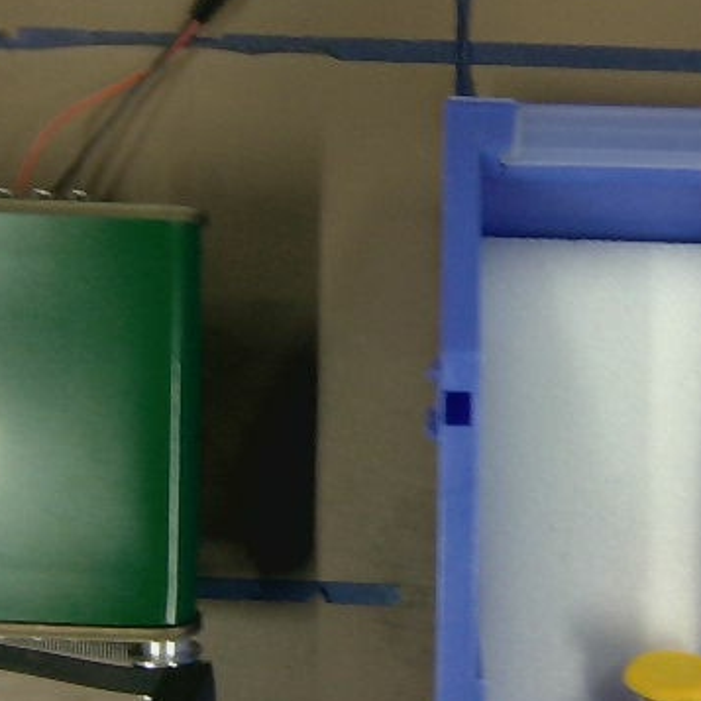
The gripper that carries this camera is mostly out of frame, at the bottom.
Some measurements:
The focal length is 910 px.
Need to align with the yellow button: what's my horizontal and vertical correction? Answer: 8.6 centimeters to the right and 9.2 centimeters down.
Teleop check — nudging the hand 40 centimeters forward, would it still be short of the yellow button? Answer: No.
